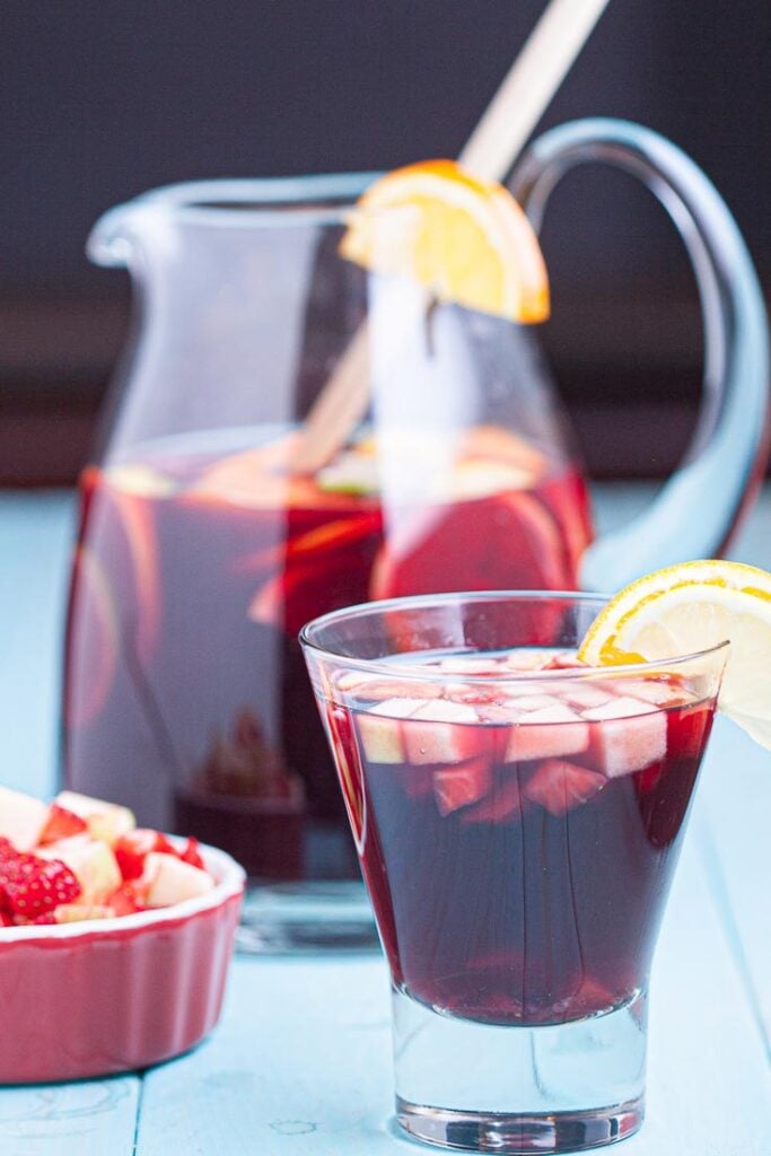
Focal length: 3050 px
Check which of the sliced strawberry at (562, 785) and the orange slice on pitcher rim at (450, 239) is farther from the camera. Use a full sentence.
Of the sliced strawberry at (562, 785) and the orange slice on pitcher rim at (450, 239), the more remote from the camera is the orange slice on pitcher rim.

Quick question, how long is the glass rim at (485, 680)? Report lengths in millimeters. Use a full sentence.
Lengthwise, the glass rim at (485, 680) comes in at around 96 mm.

From the camera, how far is the diced apple chunk at (548, 734)? Report lengths in millimeters. Use a full sentence.
Along the camera's viewing axis, the diced apple chunk at (548, 734) is 661 mm out.

Not the pixel distance, the real one: how far is the diced apple chunk at (548, 734) from the glass rim at (485, 680)? Report lengths in millimeters. Use a full sentence.
The glass rim at (485, 680) lies at a distance from the diced apple chunk at (548, 734) of about 18 mm.

Between the sliced strawberry at (562, 785) and the orange slice on pitcher rim at (450, 239), what's the distance? Report lengths in millimeters. Use a full sentence.
The orange slice on pitcher rim at (450, 239) lies at a distance from the sliced strawberry at (562, 785) of about 201 mm.

